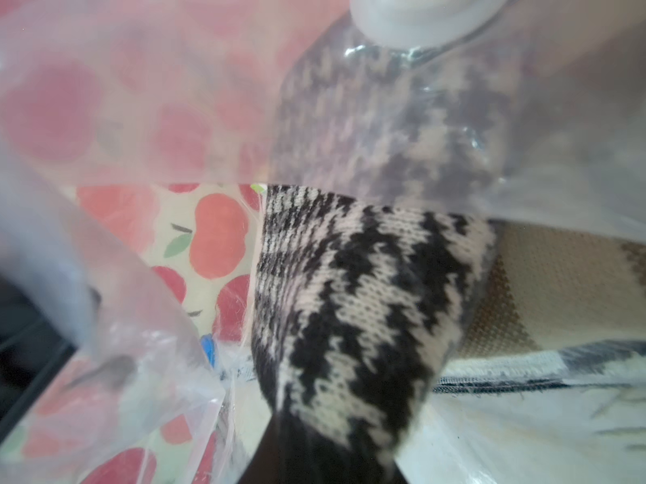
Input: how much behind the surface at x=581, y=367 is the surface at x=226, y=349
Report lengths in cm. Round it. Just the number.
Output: 33
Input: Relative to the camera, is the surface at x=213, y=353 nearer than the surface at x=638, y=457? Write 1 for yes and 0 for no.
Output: 0
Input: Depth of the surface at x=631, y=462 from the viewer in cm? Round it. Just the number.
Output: 15
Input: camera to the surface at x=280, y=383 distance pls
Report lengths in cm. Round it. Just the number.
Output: 6
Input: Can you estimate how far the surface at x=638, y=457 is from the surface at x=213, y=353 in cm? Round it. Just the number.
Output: 46
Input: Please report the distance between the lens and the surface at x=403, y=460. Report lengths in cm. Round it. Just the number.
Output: 25
